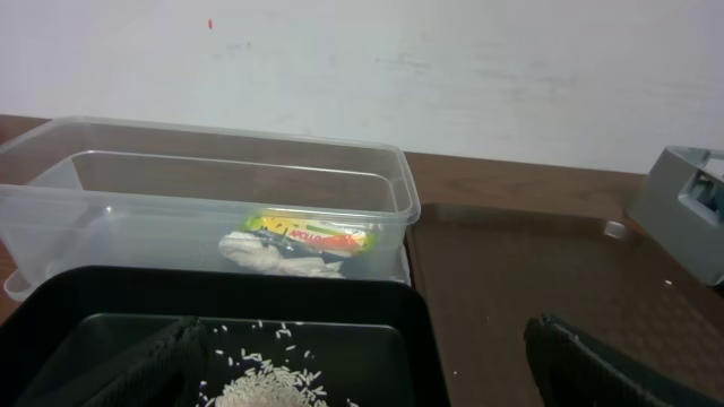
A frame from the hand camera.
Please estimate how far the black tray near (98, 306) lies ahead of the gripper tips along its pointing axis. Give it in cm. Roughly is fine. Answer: roughly 14 cm
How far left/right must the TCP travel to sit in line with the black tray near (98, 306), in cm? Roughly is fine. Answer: 20 cm left
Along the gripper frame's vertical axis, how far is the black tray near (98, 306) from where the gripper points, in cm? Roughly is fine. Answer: 12 cm down
